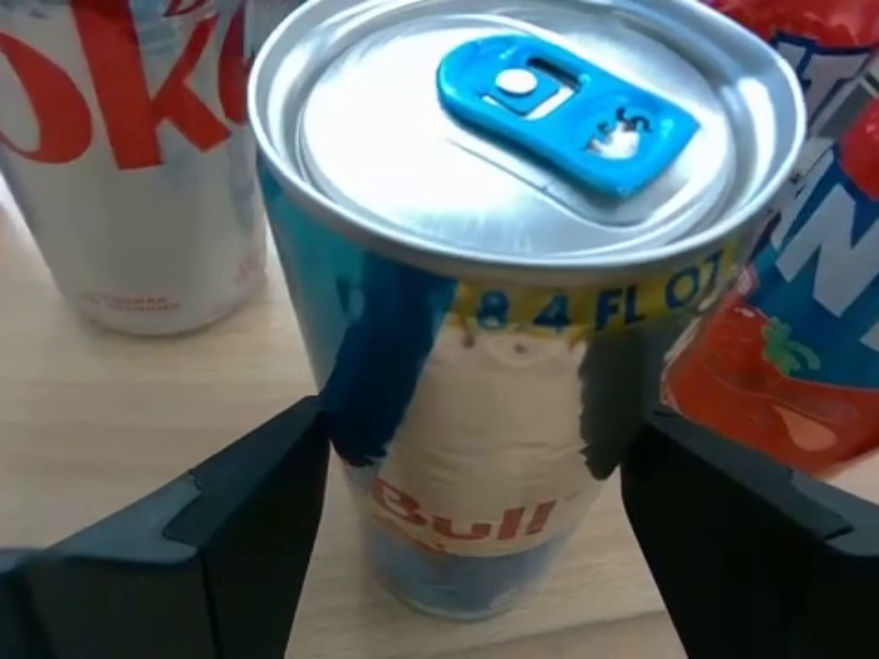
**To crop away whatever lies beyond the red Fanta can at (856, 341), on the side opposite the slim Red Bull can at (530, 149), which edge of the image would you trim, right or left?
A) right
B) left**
A) right

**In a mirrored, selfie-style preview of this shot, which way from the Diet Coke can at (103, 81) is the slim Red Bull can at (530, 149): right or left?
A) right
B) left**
B) left

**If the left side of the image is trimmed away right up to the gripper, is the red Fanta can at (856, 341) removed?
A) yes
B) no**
B) no

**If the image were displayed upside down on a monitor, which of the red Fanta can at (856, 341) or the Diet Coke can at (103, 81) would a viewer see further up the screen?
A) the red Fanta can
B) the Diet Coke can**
A) the red Fanta can

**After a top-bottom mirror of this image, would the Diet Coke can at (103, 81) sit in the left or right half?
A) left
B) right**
A) left

